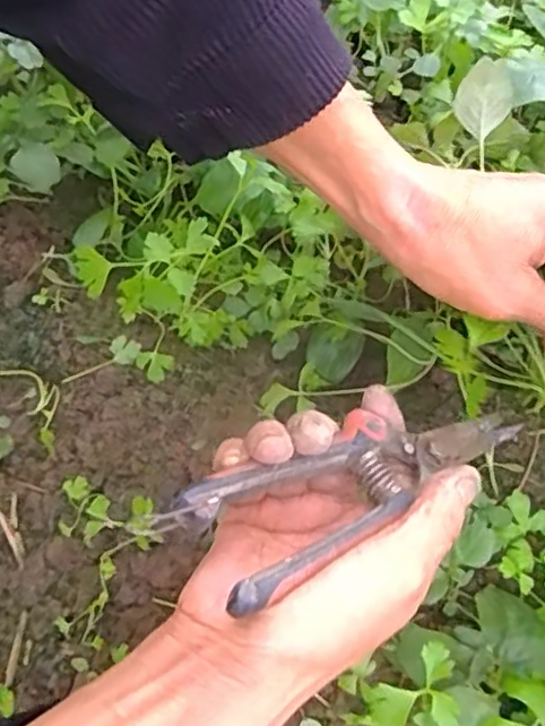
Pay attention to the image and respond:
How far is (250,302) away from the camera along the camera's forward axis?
16.25 inches

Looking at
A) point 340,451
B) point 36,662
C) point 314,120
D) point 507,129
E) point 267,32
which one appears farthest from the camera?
point 507,129

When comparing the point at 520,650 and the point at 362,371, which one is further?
the point at 362,371

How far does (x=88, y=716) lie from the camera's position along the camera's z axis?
0.803 ft

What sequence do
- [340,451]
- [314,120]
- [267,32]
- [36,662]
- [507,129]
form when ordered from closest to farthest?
[267,32]
[314,120]
[340,451]
[36,662]
[507,129]

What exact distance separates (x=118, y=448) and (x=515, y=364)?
21.9 centimetres

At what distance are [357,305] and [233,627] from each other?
19.7cm

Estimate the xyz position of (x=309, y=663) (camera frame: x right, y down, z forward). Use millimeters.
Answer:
(12, 98, 241)

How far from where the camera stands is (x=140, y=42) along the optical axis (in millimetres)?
235

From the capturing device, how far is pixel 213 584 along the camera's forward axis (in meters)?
0.265

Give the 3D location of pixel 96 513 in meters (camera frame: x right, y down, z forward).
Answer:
(-0.083, 0.070, 0.340)

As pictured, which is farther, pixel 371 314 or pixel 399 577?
pixel 371 314

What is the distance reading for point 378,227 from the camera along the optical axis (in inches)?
11.69

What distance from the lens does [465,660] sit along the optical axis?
0.307 m

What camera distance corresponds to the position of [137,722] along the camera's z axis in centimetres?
24.1

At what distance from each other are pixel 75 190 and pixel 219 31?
26.2 cm

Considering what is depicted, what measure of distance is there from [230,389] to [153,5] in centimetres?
22.9

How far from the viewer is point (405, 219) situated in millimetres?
291

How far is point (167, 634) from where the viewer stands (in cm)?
26.3

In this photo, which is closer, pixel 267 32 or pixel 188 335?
pixel 267 32

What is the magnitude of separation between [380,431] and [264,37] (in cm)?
16.8

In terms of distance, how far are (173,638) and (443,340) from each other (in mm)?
178

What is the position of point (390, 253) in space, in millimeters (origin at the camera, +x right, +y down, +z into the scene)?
(52, -49, 306)
